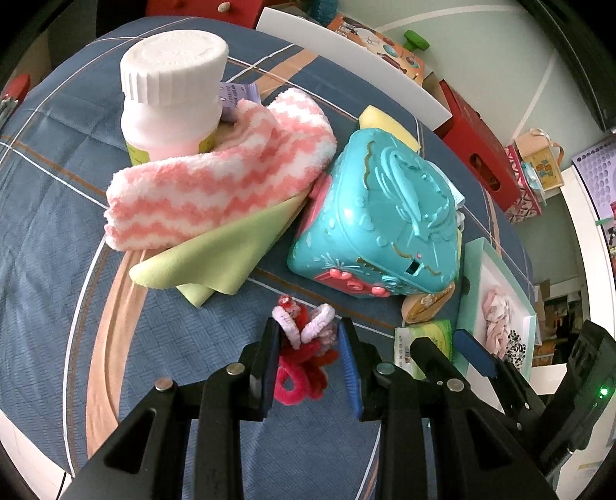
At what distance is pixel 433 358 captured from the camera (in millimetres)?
118

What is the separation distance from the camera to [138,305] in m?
0.11

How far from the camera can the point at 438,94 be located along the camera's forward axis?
0.40 metres

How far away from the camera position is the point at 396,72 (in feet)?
0.96

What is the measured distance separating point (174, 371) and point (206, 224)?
8.8cm

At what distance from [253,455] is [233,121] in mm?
215

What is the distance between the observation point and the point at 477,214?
12.33 inches

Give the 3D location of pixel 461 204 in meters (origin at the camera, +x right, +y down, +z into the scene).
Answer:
(0.175, -0.069, 0.220)

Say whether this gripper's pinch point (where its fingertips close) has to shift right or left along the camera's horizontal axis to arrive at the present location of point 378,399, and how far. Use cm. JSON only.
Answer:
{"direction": "right", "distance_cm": 2.4}

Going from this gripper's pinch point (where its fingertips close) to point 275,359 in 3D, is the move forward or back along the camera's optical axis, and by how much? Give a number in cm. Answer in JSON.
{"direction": "back", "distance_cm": 3.6}

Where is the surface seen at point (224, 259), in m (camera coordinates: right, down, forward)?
(-0.044, -0.003, 0.120)

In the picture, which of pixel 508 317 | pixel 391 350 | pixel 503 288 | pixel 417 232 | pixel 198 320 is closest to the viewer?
pixel 417 232

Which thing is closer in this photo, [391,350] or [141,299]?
[141,299]

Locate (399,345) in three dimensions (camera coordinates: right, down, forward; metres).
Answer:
(0.075, 0.066, 0.173)

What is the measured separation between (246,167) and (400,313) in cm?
16.5

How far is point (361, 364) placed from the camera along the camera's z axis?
0.268 feet

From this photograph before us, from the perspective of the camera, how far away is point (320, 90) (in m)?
0.23

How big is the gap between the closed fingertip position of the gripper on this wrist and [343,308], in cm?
4.7

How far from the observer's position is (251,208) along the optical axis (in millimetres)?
123

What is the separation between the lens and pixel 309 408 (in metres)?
0.14

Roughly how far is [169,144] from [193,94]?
0.03 meters

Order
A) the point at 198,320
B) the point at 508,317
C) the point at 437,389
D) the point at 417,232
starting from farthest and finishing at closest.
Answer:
the point at 508,317
the point at 198,320
the point at 417,232
the point at 437,389

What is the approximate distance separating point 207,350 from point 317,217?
0.323 ft

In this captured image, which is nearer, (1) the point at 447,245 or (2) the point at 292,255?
(1) the point at 447,245

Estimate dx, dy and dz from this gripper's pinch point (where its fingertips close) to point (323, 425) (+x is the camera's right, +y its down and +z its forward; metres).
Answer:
(0.012, 0.079, 0.008)

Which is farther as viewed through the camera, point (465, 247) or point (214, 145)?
point (465, 247)

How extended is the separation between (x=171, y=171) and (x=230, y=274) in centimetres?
6.3
